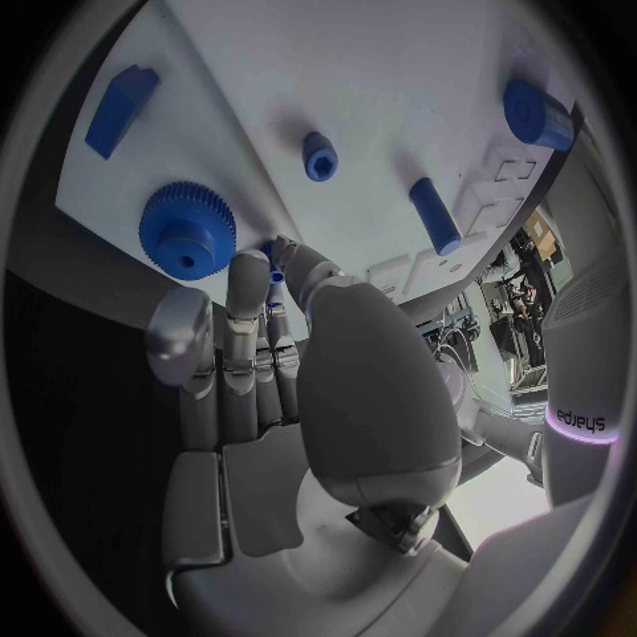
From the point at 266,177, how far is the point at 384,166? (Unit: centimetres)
6.2 centimetres
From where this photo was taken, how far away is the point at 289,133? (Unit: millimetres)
56 millimetres
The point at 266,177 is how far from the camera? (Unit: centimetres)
8.1 centimetres
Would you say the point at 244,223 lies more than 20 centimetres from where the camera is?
No
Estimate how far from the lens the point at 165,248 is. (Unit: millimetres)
74 millimetres
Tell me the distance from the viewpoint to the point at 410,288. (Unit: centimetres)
25.6 centimetres
